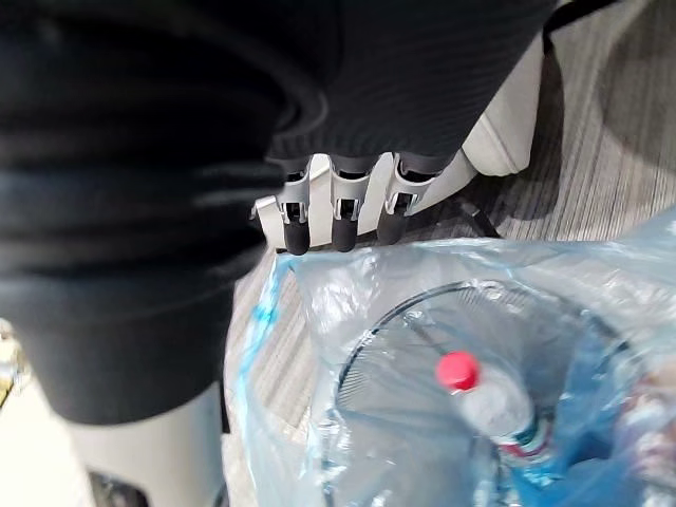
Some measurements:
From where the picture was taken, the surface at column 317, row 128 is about 7 cm away.
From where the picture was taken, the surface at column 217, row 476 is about 7 cm away.
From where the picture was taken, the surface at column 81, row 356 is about 5 cm away.
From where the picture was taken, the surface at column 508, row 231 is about 53 cm away.
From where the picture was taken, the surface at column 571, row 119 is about 56 cm away.
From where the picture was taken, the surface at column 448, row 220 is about 61 cm away.
